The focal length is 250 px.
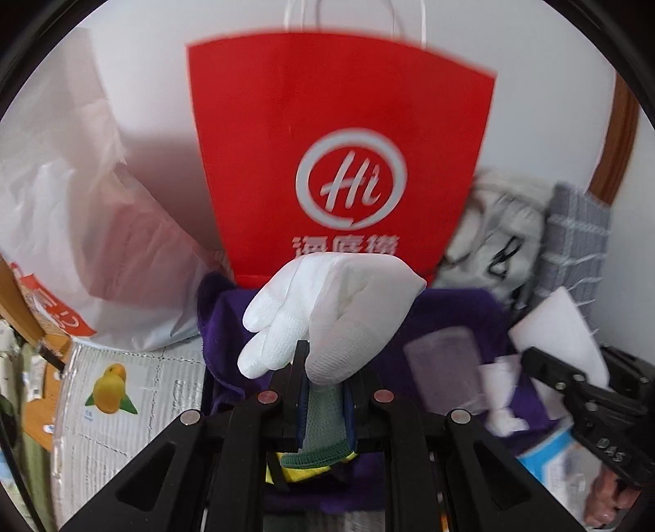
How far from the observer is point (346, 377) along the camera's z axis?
0.282 ft

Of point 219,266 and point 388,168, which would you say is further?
point 219,266

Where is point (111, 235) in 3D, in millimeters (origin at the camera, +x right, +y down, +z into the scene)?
(-155, -36, 132)

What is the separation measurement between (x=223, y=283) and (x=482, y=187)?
30.0 centimetres

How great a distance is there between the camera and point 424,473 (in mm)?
44

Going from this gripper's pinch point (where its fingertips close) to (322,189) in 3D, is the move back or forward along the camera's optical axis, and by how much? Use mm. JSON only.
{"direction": "forward", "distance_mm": 50}

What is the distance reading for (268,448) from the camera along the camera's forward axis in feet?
0.208

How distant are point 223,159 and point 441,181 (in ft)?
0.565

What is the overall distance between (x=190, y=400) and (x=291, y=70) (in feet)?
0.955

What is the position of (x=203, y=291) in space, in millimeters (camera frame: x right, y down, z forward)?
(-125, 8, 243)

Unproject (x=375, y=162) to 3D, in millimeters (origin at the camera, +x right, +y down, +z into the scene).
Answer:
(38, -89, 166)

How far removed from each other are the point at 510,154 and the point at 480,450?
0.414 m

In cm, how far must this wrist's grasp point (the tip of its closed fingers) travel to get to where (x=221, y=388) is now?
12.1

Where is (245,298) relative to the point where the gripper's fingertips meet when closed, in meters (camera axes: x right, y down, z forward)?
(-0.081, -0.020, 0.124)

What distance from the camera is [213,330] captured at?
0.739 ft

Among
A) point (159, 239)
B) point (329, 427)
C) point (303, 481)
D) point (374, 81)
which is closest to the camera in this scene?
point (329, 427)

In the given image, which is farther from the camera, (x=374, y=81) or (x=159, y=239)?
(x=159, y=239)

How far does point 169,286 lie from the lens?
203 mm

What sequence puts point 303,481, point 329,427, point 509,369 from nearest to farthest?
1. point 329,427
2. point 303,481
3. point 509,369

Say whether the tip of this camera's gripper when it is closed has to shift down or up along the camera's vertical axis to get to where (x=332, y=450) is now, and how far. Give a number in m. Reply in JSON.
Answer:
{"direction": "down", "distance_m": 0.033}

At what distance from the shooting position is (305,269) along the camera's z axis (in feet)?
0.387

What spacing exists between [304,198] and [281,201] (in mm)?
19

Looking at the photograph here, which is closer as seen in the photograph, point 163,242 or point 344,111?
point 344,111

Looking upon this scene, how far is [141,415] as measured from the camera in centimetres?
18.5

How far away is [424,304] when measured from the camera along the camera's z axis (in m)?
0.274

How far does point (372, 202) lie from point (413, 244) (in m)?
0.066

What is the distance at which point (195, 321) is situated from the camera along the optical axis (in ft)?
0.786
